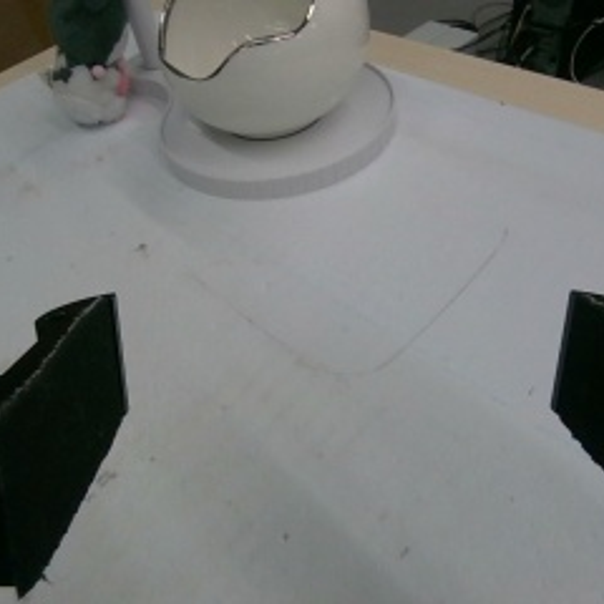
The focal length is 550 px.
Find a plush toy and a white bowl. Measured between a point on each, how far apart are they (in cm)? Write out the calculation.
Plush toy: at (86, 81), depth ≈ 40.7 cm
White bowl: at (260, 56), depth ≈ 29.5 cm
Gap in the image plane ≈ 13.8 cm
Depth gap = 40.7 - 29.5 = 11.2 cm
Distance = √(gap in the image plane² + depth gap²) = √(13.8² + 11.2²) = 17.8 cm
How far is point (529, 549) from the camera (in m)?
0.194
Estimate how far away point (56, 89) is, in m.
0.411
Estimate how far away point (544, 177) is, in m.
0.318
